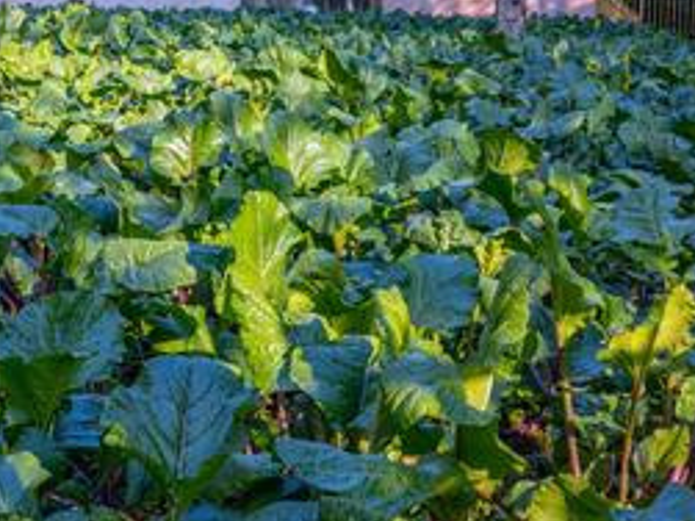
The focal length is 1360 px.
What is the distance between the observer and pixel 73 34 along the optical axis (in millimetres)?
6815

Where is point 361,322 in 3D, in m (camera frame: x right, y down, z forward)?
(0.01, 0.07, 1.54)

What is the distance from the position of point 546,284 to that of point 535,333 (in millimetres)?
128

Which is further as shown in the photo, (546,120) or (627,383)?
(546,120)

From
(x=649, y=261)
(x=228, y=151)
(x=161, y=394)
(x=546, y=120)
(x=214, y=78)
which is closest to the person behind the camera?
(x=161, y=394)

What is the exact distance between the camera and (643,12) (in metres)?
36.9

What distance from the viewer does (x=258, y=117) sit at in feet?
11.7

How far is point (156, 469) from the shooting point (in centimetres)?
109

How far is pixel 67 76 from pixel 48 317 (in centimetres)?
365

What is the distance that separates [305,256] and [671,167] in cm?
188

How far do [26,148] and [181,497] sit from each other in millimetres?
1476

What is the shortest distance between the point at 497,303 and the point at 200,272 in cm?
56

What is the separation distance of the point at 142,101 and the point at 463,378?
3.18 m

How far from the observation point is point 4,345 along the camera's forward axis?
1.32 metres

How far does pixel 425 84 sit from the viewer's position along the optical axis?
18.5 ft

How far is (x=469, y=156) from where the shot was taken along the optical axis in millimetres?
3084

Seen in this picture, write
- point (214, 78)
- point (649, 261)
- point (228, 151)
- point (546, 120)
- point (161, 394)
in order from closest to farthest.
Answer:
point (161, 394)
point (649, 261)
point (228, 151)
point (546, 120)
point (214, 78)

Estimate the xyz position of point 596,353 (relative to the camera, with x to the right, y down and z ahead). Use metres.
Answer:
(0.33, 0.12, 1.94)

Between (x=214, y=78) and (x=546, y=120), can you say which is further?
(x=214, y=78)

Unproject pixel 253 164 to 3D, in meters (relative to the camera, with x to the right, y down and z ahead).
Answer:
(-0.18, -0.19, 2.69)

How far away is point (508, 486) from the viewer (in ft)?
6.95

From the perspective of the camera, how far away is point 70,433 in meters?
1.33

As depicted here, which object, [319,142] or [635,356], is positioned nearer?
[635,356]
